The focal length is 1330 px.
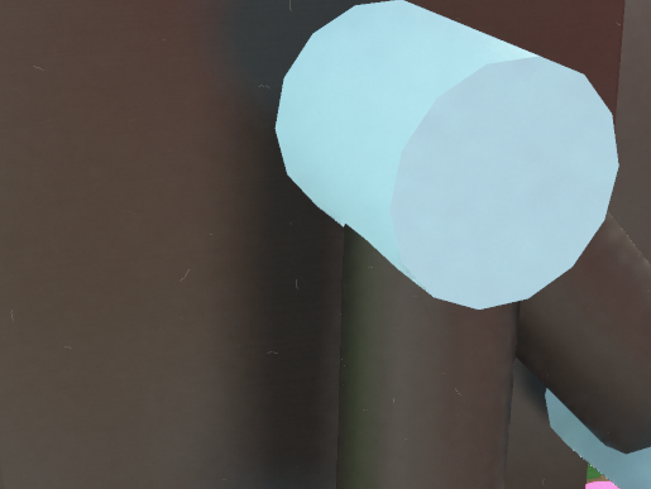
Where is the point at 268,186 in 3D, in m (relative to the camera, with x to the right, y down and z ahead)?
(-0.026, -0.026, 0.601)

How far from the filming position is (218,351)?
62.7 cm

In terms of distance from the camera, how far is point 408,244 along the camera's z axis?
0.44 m

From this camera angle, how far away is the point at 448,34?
1.512 ft

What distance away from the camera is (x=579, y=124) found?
0.45 meters

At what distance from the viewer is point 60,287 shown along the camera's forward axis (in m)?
0.60

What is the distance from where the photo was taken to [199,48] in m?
0.57

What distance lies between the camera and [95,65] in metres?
0.56

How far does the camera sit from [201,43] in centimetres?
56.9

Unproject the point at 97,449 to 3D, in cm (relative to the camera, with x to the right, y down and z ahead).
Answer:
(-10.9, 9.8, 63.1)

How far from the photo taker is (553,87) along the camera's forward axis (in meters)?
0.44
